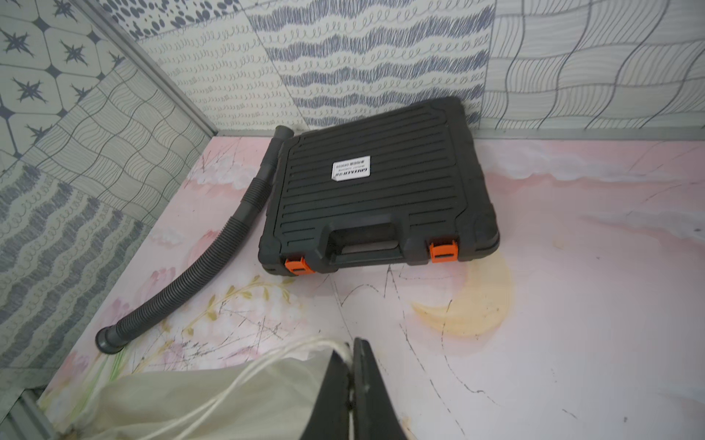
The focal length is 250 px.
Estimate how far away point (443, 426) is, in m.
0.297
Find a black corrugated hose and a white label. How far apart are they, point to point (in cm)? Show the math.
Black corrugated hose: at (114, 336), depth ≈ 47.3 cm
White label: at (353, 168), depth ≈ 43.1 cm
Offset across the image ≈ 54.6 cm
Depth offset = 47.3 - 43.1 = 4.2 cm
Distance = sqrt(offset across the image^2 + depth offset^2) = sqrt(54.6^2 + 4.2^2) = 54.8 cm
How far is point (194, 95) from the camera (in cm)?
71.6
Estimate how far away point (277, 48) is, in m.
0.496
